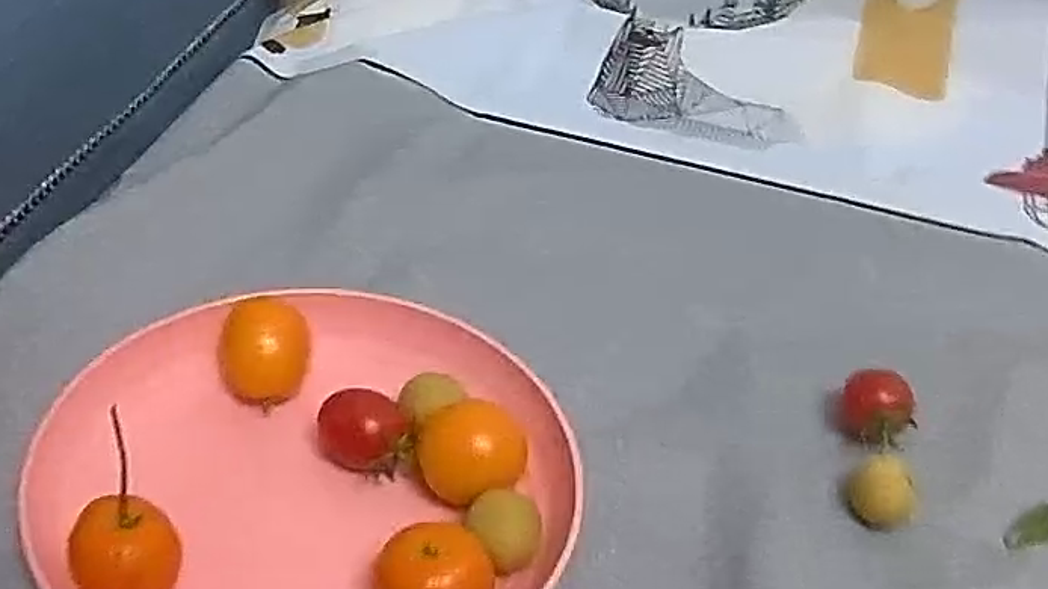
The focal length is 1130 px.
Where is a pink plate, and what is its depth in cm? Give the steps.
Position in the image: (284, 532)
Opposite edges: (18, 502), (579, 502)
Apparent span = 579 - 18 = 561 px
Actual span ≈ 19.6 cm
Distance = focal length × actual span / apparent span = 1130 × 19.6 / 561 = 39.5 cm
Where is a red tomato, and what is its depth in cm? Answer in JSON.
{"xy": [881, 408], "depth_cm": 42.2}
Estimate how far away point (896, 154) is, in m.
0.58
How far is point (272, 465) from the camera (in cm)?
42.4
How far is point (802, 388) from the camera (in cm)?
45.8
